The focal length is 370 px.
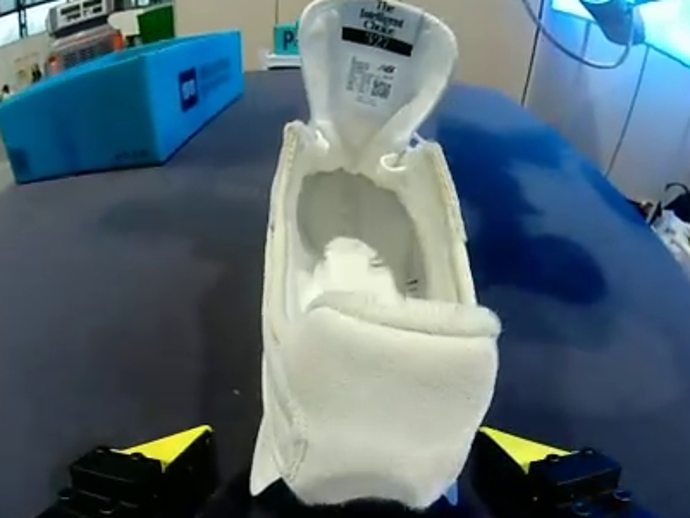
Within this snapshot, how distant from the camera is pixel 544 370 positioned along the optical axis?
0.194 metres

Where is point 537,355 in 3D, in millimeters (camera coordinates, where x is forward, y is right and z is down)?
(203, 123, 59)

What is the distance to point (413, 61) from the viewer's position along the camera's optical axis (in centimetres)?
15.5

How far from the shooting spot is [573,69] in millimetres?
1637

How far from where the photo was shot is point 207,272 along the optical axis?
248 mm

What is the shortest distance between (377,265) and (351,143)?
0.249 feet

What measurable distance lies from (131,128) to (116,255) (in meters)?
0.195

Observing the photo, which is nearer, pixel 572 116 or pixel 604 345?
pixel 604 345

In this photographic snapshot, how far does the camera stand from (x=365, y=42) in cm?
15.5

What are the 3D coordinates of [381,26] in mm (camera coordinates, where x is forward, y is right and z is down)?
(147, 17, -111)

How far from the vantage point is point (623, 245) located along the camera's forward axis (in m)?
0.319

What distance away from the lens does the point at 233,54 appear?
57.8 centimetres

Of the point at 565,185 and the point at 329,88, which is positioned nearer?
the point at 329,88

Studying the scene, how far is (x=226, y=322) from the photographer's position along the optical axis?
0.702 ft

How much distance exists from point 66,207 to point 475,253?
1.413ft

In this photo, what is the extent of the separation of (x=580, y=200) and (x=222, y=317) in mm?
428

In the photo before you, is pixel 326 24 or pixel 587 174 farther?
pixel 587 174
